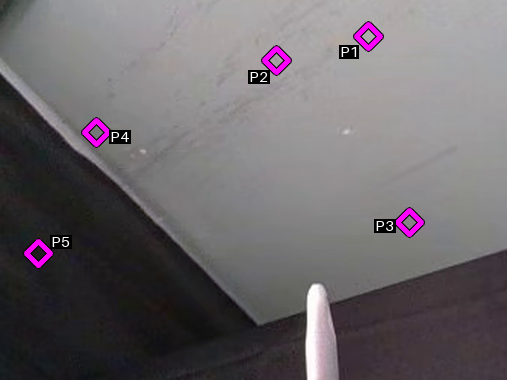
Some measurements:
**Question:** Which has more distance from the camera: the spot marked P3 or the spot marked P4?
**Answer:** the spot marked P4

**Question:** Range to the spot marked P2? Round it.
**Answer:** about 78 centimeters

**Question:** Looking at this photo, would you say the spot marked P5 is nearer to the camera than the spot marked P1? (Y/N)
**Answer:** N

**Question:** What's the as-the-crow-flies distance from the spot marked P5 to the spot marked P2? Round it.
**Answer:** about 52 centimeters

